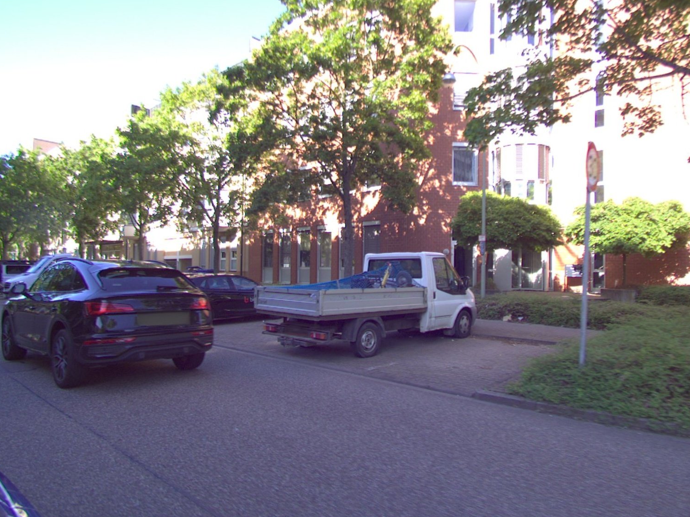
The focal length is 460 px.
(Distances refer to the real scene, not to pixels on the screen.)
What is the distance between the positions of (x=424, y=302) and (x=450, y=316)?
1.07m

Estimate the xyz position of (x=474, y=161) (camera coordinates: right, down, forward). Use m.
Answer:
(6.49, -4.70, 22.72)

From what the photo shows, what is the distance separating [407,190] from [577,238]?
23.2ft

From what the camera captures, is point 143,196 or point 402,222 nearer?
point 402,222

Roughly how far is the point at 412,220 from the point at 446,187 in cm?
220

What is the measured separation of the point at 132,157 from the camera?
24.0 metres

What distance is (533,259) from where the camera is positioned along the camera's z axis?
89.2 ft

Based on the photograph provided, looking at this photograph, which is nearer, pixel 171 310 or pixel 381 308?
pixel 171 310

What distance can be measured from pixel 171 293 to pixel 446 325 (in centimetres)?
627

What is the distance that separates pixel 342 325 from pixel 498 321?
5511 mm

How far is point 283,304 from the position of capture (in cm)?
815

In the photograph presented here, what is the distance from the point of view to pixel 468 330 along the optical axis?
33.9 feet

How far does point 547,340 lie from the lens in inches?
366

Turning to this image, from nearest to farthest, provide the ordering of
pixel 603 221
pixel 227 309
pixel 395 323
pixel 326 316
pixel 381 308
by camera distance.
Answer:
pixel 227 309 → pixel 326 316 → pixel 381 308 → pixel 395 323 → pixel 603 221

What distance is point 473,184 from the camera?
845 inches

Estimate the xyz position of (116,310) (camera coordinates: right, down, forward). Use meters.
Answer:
(-2.49, 0.55, 5.16)

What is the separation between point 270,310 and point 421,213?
14247 millimetres

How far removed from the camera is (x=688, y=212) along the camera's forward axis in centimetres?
1641

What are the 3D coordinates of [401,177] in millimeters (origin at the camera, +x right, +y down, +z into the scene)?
(1944, -2691, 15544)

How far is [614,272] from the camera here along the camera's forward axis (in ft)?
66.5

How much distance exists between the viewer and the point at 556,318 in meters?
11.8

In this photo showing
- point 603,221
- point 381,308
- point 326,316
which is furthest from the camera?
point 603,221

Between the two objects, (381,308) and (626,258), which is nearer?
(381,308)
